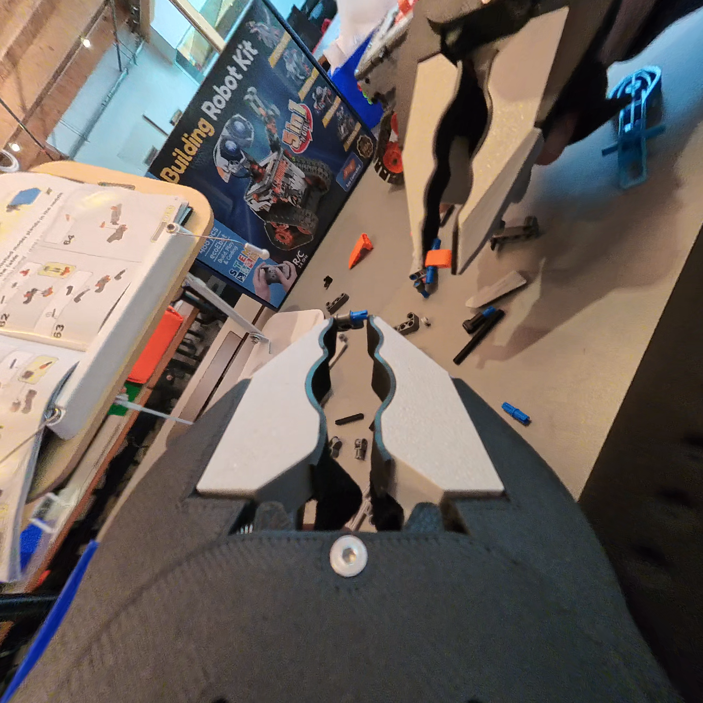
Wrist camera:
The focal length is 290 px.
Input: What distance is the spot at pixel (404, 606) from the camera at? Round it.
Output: Roughly 4 cm
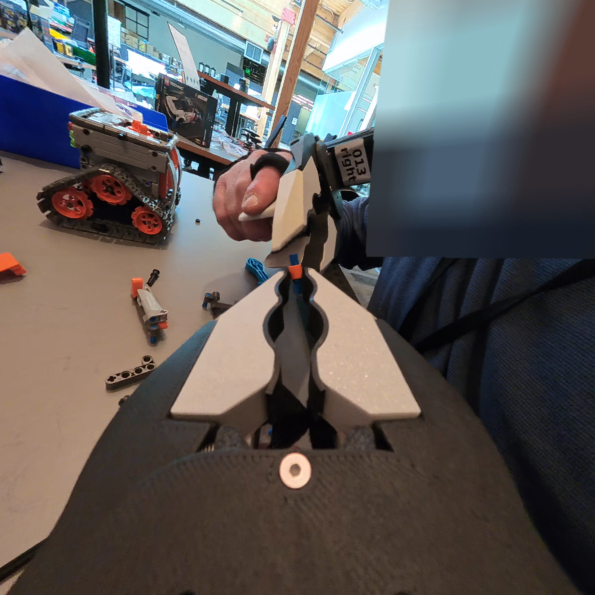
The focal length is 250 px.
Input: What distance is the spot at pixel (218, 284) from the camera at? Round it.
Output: Roughly 31 cm
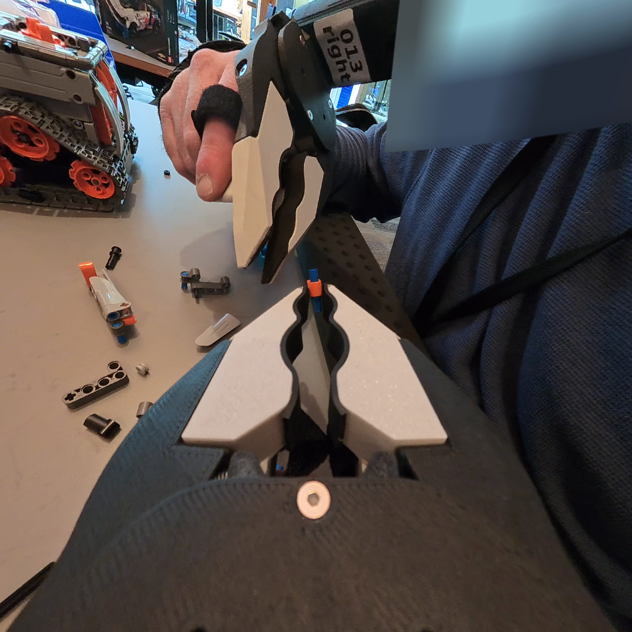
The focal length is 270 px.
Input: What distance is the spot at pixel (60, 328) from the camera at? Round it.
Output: Roughly 18 cm
